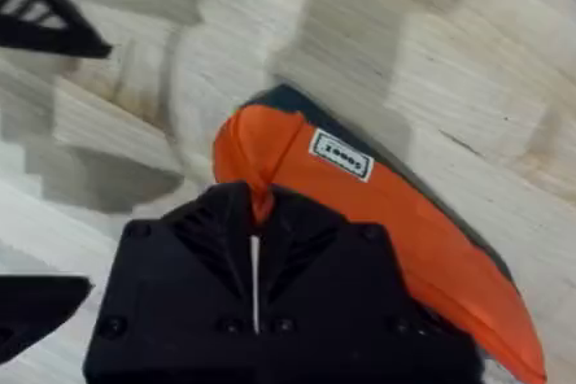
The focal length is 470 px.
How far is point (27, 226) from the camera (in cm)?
34.9
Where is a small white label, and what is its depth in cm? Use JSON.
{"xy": [328, 147], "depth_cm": 26.2}
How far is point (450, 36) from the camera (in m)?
0.282
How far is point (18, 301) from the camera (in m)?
0.191
